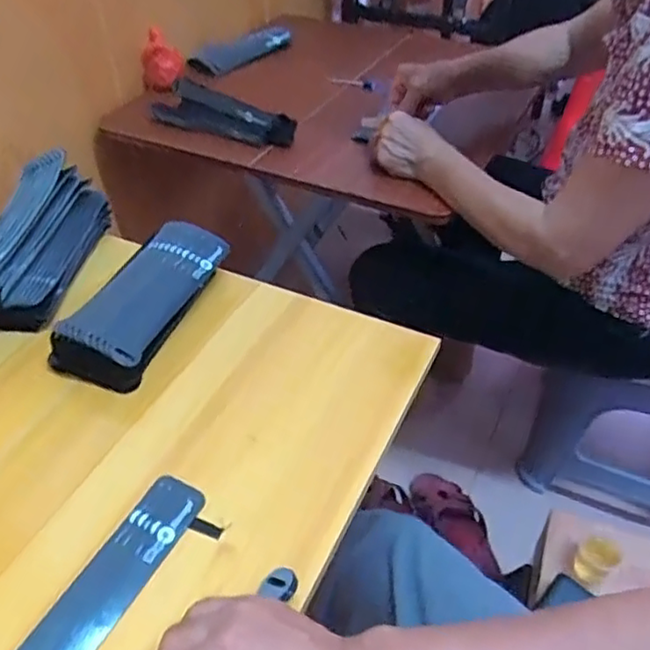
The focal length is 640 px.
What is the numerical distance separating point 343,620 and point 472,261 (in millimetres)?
459

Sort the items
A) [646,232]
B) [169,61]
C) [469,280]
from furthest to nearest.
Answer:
[169,61] > [469,280] > [646,232]

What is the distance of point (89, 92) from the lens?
3.307 feet

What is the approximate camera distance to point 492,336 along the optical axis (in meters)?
0.91

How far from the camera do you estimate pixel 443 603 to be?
0.61 m

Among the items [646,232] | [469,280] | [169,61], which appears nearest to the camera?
[646,232]

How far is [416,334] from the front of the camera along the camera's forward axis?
67.2 cm

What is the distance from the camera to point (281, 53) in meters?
1.18

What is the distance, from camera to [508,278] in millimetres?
830

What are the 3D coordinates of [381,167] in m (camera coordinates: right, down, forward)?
(0.073, -0.204, 0.831)

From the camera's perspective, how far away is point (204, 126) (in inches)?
36.06

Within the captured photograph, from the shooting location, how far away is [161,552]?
0.49 m

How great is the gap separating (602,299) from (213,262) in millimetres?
468

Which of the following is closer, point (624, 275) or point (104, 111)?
point (624, 275)

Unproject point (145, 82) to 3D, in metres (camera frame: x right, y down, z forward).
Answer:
(-0.293, -0.397, 1.049)

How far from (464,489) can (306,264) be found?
0.48m

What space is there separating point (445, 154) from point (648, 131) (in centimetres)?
24.6

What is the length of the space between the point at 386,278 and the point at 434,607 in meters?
0.46

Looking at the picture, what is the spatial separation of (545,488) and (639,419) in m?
0.23

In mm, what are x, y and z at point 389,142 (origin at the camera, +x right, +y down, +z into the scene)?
(81, -229, 806)

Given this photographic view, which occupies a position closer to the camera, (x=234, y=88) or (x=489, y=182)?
(x=489, y=182)

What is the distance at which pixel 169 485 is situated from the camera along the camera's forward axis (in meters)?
0.53

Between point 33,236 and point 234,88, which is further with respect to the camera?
point 234,88
